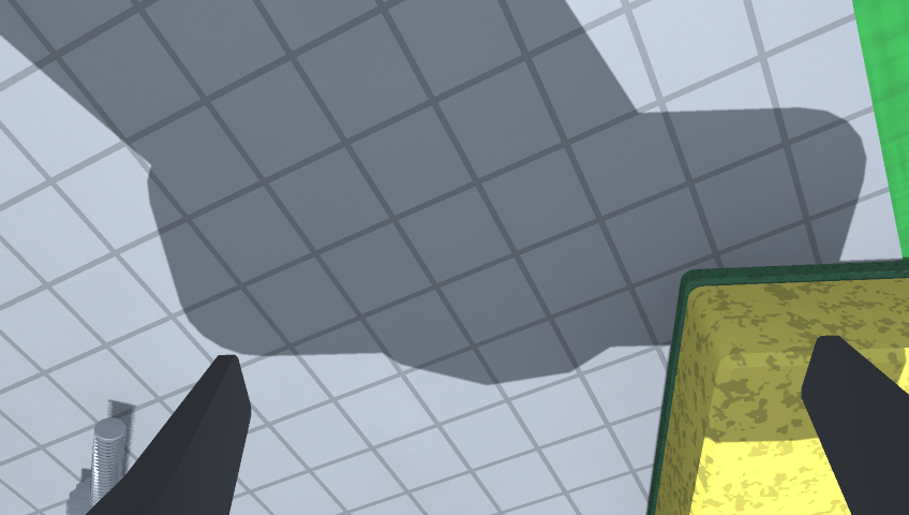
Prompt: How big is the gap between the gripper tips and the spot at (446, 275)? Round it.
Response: Approx. 5 cm

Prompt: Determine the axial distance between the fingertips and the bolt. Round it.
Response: Approx. 3 cm

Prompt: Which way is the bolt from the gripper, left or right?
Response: Left

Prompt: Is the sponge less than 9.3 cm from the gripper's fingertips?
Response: Yes

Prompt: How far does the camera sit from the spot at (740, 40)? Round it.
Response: Approx. 15 cm

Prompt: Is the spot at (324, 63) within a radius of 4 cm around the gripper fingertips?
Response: No

